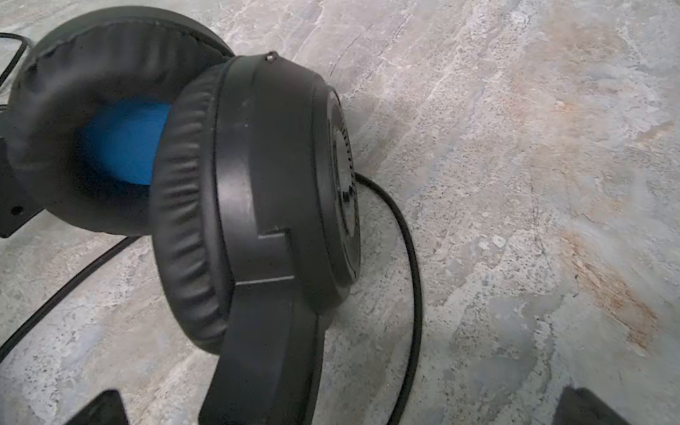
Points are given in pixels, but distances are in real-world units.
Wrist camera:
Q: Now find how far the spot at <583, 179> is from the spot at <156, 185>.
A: about 21.0 cm
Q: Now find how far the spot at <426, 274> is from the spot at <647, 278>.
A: about 9.7 cm
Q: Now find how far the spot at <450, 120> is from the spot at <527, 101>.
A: about 5.1 cm
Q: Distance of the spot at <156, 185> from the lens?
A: about 13.1 cm
